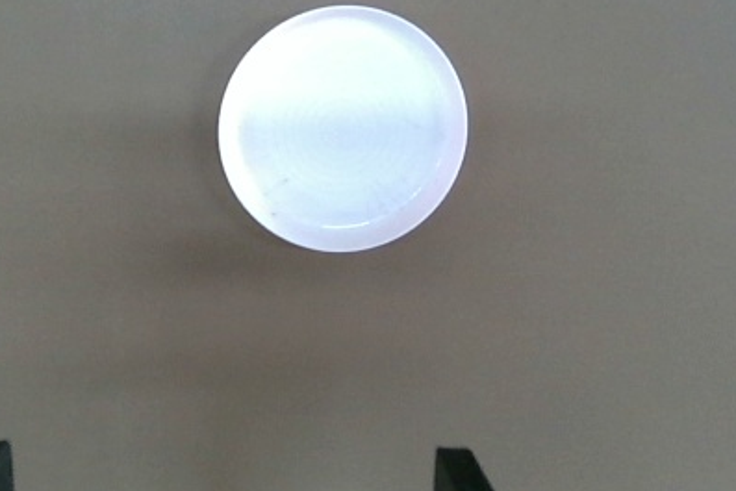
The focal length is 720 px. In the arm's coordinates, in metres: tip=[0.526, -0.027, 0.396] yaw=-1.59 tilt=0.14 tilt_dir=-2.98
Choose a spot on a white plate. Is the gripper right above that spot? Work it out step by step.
White plate: pixel (343, 121)
Where the gripper would land: (244, 152)
Offset right in the image ≈ 0.076 m
Offset up in the image ≈ 0.022 m
Image right, in the arm's axes = (cos(yaw), sin(yaw)) = (cos(-1.59), sin(-1.59)) = (-0.019, -1.000)
Image up, in the arm's axes = (-sin(yaw), cos(yaw)) = (1.000, -0.019)
Move = offset right × image right + offset up × image up = 0.076 × (-0.019, -1.000) + 0.022 × (1.000, -0.019) = (0.021, -0.076) m
Target = tip + move = (0.526, -0.027) + (0.021, -0.076) = (0.547, -0.103) m
Length of the move = √(0.021² + (-0.076)²) = 0.079 m
Lined up (within 0.02 m)? 0.079 ≥ 0.02, so no
